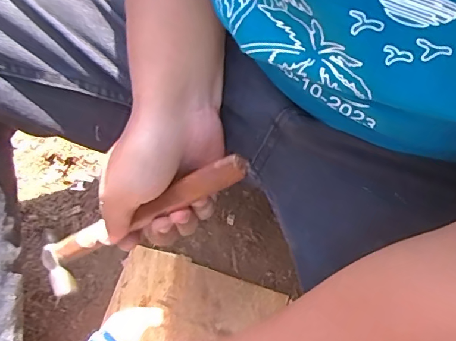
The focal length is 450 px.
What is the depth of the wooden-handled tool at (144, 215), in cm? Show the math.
Edges: (47, 273), (247, 174)
True span across the view ≈ 17.6 cm
Apparent span = √((247 - 47)² + (273 - 174)²) = 223 px
Distance from the camera = focal length × true span / apparent span = 450 × 17.6 / 223 = 35.5 cm
